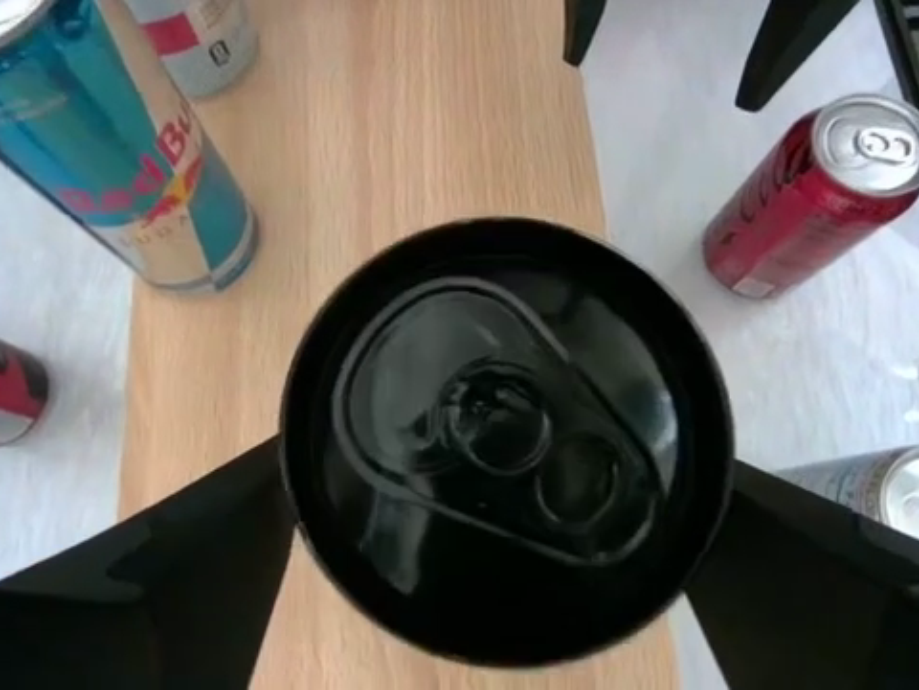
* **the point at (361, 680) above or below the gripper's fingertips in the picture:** below
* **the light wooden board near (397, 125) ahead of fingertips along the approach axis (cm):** 18.4
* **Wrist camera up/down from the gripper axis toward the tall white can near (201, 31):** up
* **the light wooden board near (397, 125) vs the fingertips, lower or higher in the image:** higher
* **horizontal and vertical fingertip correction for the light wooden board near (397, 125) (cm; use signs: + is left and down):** [1.8, -5.5]
